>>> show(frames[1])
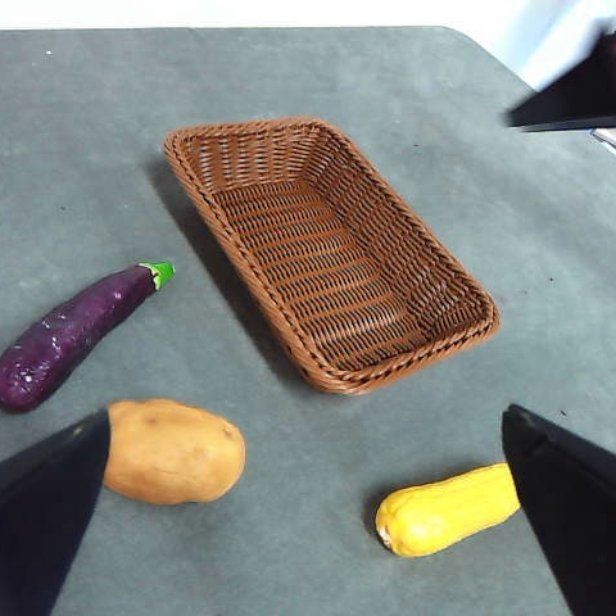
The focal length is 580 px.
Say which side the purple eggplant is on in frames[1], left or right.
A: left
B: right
A
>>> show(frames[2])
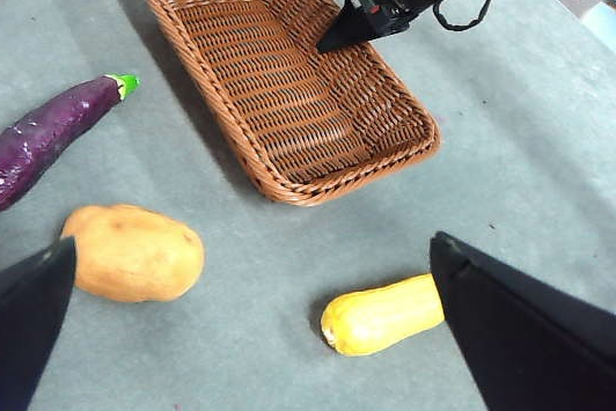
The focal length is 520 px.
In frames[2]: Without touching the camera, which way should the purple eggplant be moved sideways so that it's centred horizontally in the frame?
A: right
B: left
A
